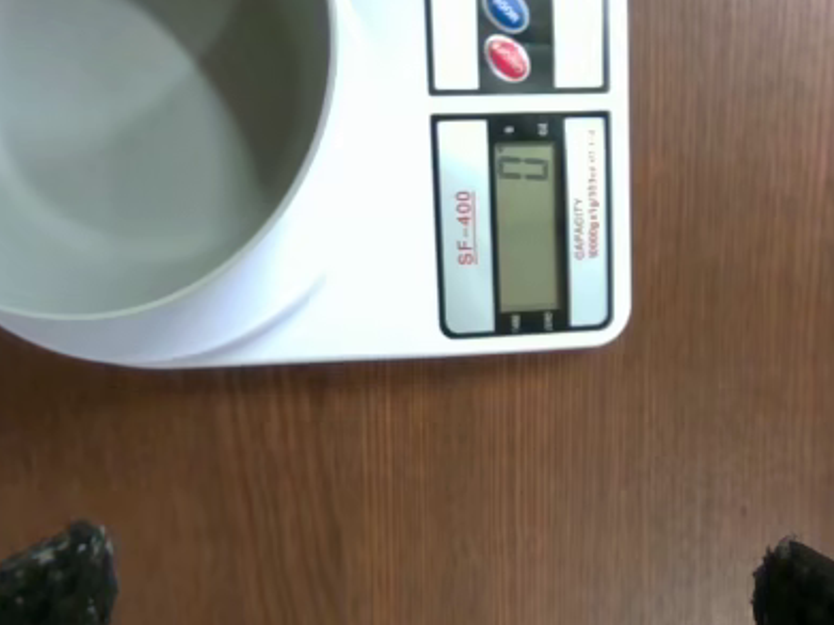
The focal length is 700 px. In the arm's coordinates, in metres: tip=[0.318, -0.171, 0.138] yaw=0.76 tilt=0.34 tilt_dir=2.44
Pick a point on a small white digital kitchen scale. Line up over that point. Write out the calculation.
Small white digital kitchen scale: pixel (442, 250)
Going straight down, the gripper lands at: (461, 375)
Offset right in the image ≈ -0.006 m
Offset up in the image ≈ 0.043 m
Image right, in the arm's axes = (cos(yaw), sin(yaw)) = (cos(0.76), sin(0.76)) = (0.725, 0.689)
Image up, in the arm's axes = (-sin(yaw), cos(yaw)) = (-0.689, 0.725)
Move = offset right × image right + offset up × image up = -0.006 × (0.725, 0.689) + 0.043 × (-0.689, 0.725) = (-0.034, 0.027) m
New position = tip + move = (0.318, -0.171) + (-0.034, 0.027) = (0.284, -0.144) m
Distance to move = √((-0.034)² + 0.027²) = 0.043 m
Lined up before the move (within 0.02 m)? 0.043 ≥ 0.02, so no
